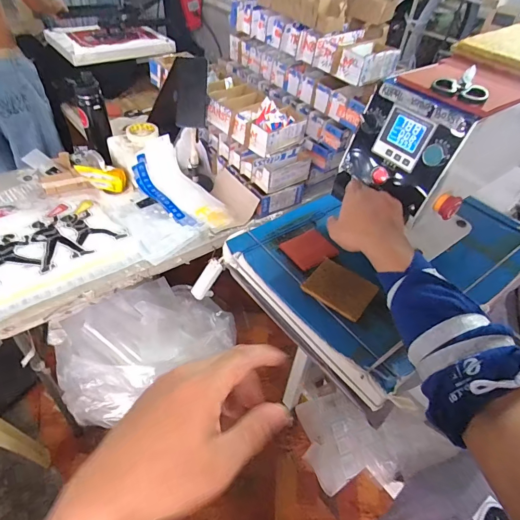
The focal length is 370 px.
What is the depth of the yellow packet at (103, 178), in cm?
108.7
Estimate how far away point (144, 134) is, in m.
1.135
